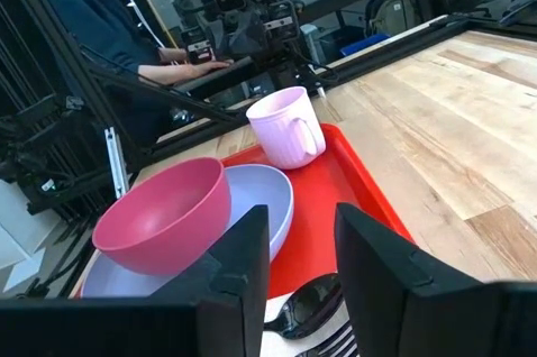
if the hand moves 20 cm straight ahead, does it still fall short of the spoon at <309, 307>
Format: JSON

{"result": false}

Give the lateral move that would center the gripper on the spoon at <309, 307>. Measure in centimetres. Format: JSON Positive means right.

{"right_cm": 2.1}

